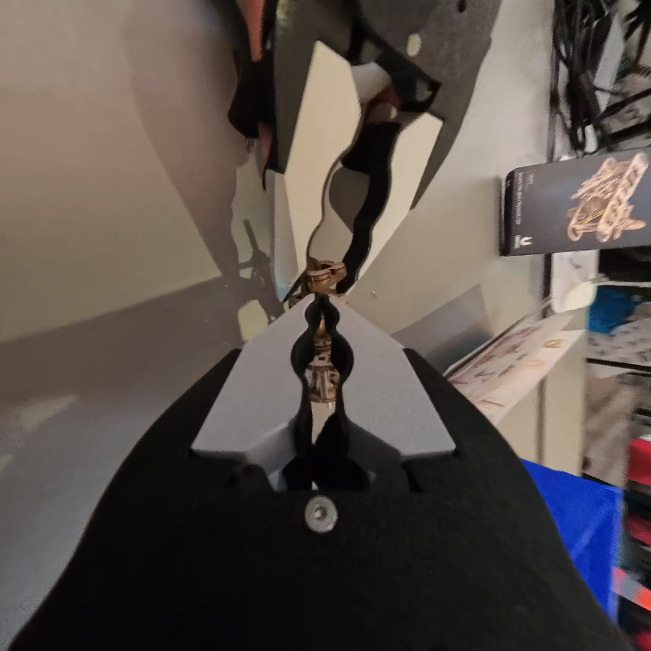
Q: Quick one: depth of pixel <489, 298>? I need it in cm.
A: 32.9
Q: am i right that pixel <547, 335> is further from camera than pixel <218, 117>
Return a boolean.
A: true
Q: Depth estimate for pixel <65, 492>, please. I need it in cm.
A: 14.3
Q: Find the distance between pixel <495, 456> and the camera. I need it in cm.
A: 6.3
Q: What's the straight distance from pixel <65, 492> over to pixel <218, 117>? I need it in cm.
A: 22.5
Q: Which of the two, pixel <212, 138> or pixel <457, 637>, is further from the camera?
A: pixel <212, 138>
